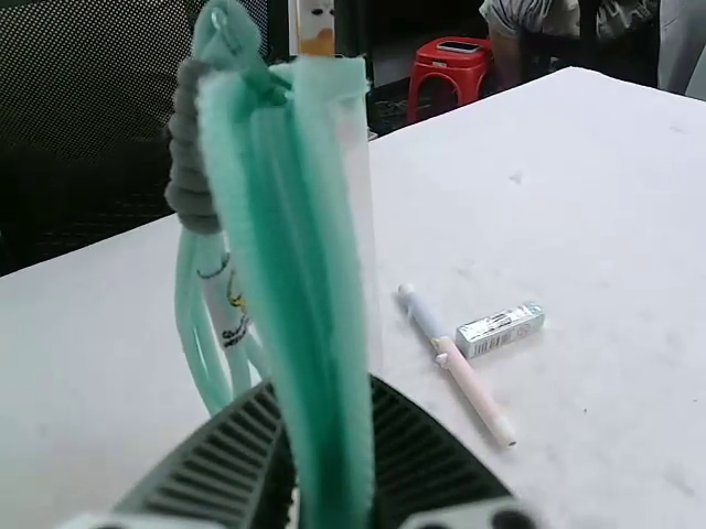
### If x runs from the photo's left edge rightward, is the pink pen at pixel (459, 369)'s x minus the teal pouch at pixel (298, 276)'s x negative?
No.

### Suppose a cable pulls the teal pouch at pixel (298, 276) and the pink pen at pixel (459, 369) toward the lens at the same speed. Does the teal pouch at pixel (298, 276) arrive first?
Yes.

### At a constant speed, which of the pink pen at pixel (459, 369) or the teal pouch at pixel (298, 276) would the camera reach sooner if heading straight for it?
The teal pouch.

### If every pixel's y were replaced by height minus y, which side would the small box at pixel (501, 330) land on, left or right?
Right.

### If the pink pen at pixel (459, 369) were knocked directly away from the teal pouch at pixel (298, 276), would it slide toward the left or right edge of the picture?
Right.

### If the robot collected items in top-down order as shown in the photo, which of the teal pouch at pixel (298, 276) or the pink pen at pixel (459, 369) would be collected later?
The pink pen.

